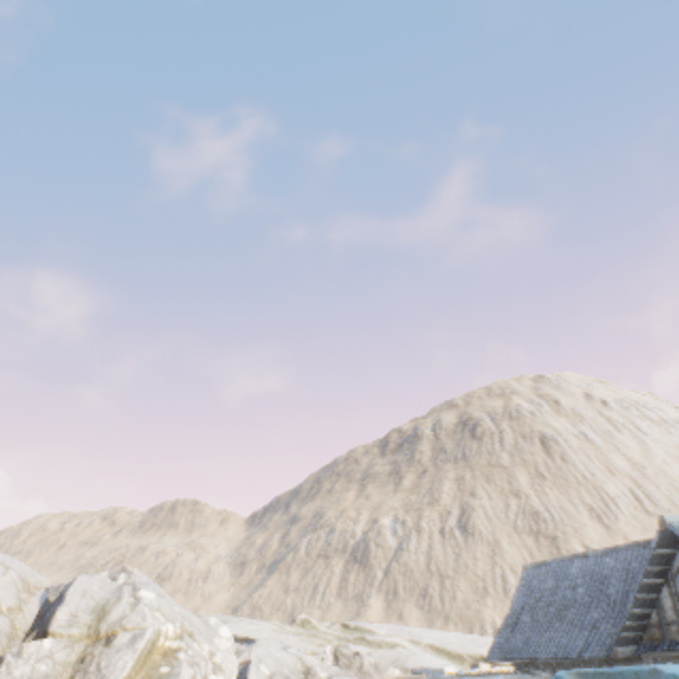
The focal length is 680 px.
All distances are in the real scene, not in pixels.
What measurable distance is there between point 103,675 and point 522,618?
13628 mm

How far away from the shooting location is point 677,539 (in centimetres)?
1815

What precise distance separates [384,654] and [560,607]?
13.0m

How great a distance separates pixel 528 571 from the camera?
24.7 m

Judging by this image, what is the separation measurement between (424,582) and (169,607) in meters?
59.4

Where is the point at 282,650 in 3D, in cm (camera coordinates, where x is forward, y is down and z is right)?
(2620, 1250, -242)

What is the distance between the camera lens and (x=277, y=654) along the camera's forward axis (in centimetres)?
2585

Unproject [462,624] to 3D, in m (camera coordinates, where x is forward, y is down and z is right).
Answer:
(70.16, 29.63, 12.03)

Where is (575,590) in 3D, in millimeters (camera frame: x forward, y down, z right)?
(22168, 8070, 7204)

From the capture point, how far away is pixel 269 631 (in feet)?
119

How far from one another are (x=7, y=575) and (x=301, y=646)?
55.1 ft

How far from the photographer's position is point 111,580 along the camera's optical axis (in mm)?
24947

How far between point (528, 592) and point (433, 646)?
16.6 meters

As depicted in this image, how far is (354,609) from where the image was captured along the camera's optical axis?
257ft

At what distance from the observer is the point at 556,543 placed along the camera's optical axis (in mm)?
79704

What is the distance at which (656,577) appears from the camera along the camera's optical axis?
18.2m

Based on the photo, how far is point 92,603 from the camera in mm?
23001
